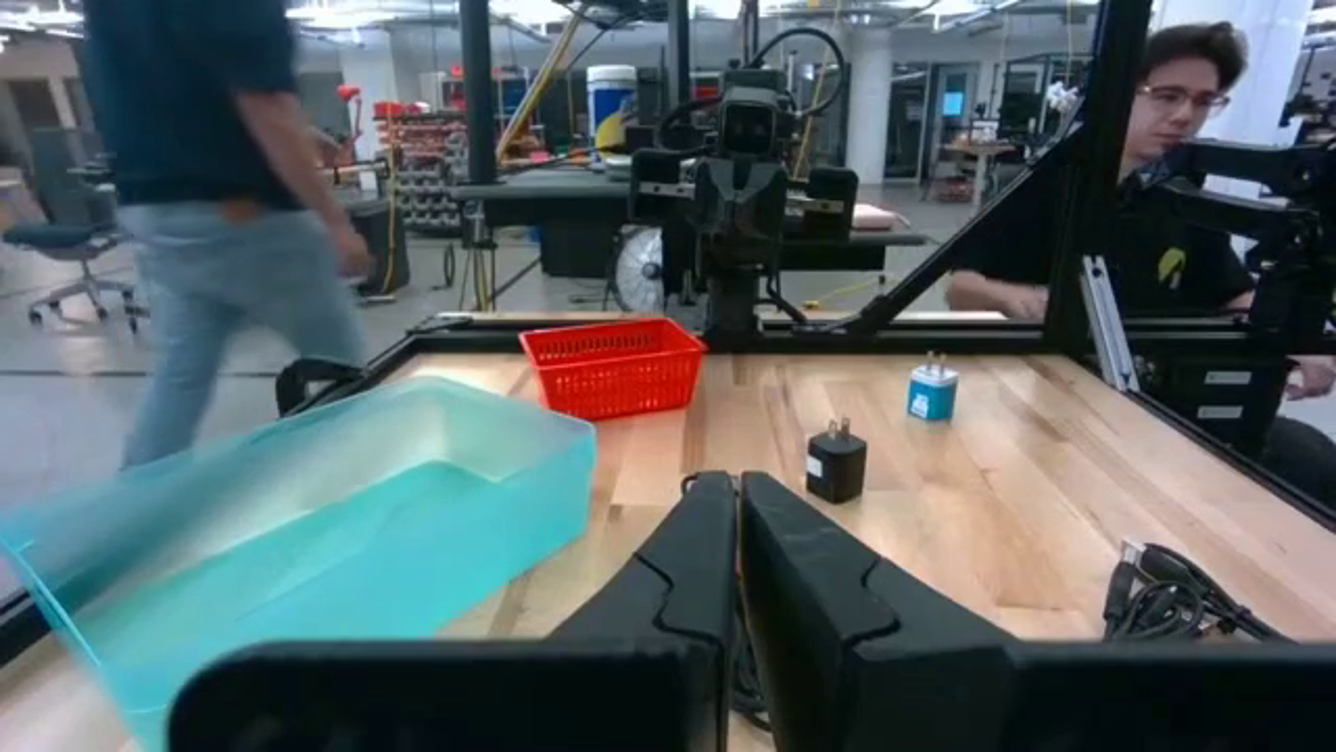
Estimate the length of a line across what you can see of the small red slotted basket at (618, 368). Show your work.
Physical span ≈ 13.9 cm
Opposite edges: (539, 377), (699, 361)
Span in pixels = sqrt((699 - 539)^2 + (377 - 361)^2) = 161 px
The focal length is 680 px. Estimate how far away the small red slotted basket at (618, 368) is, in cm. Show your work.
Depth = focal length * physical span / span in pixels = 680 * 13.9 / 161 = 58.7 cm
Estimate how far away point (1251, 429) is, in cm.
72.9
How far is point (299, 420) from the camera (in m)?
0.451
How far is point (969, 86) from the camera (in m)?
3.939
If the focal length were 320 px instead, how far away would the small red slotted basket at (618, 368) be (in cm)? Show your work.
Depth = focal length * physical span / span in pixels = 320 * 13.9 / 161 = 27.6 cm
